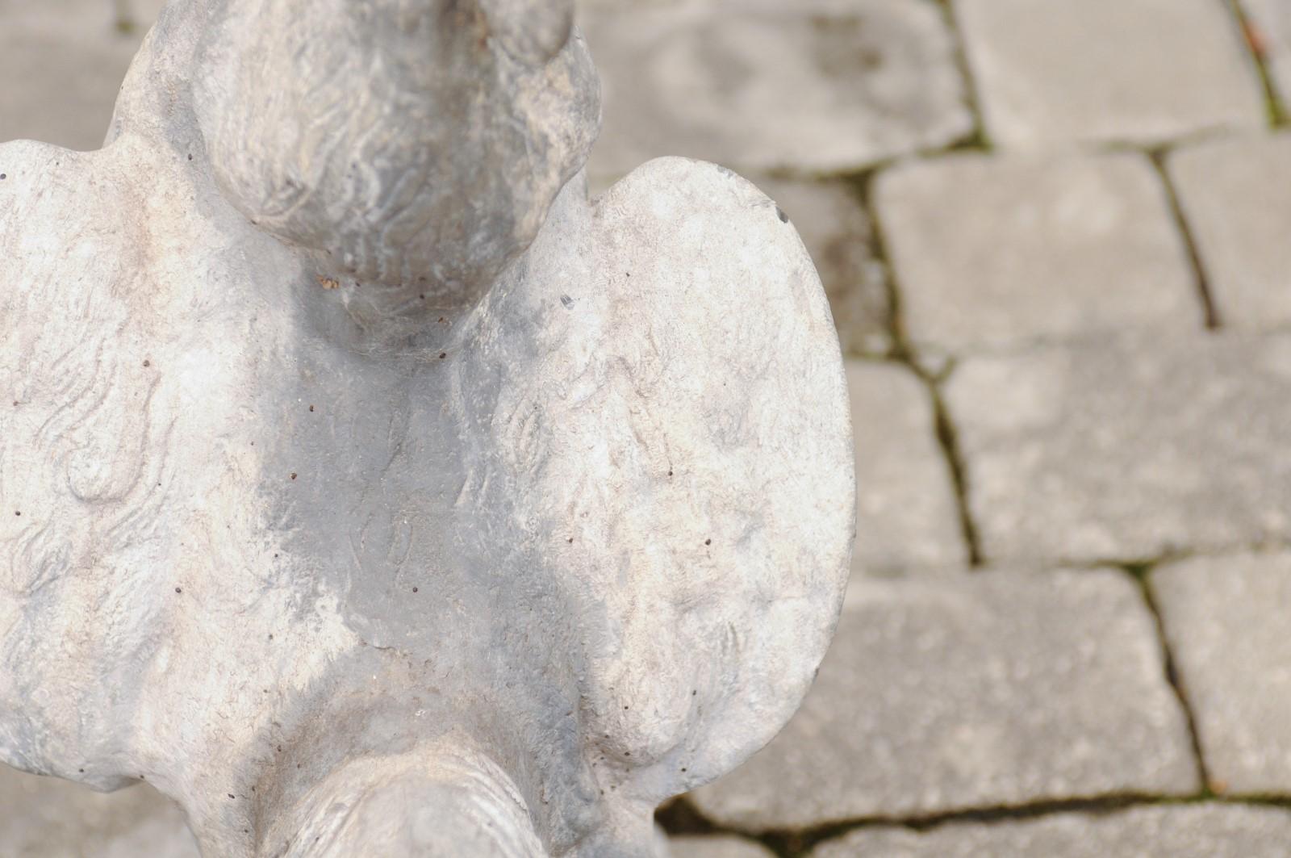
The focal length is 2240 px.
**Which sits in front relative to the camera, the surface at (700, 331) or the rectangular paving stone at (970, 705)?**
The surface at (700, 331)

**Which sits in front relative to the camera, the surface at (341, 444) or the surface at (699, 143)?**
The surface at (341, 444)

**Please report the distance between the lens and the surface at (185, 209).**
65.2 cm

